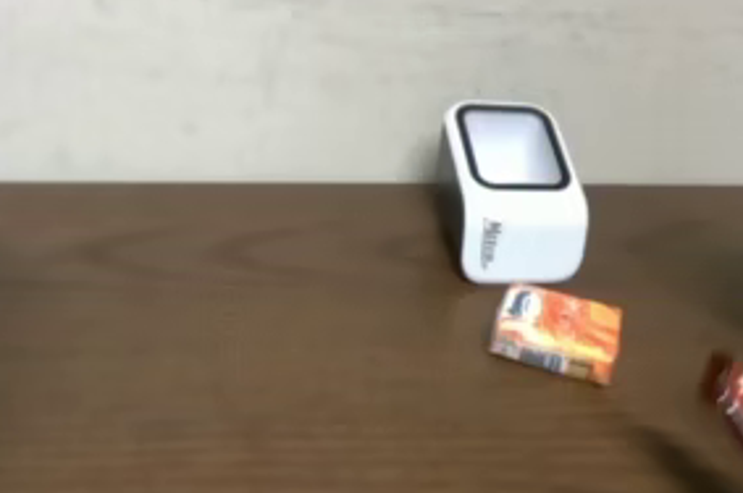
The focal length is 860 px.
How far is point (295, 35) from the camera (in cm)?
60.6
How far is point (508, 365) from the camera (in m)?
0.516
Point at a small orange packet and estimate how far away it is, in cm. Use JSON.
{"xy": [555, 326], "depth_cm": 51.9}
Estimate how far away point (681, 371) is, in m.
0.539
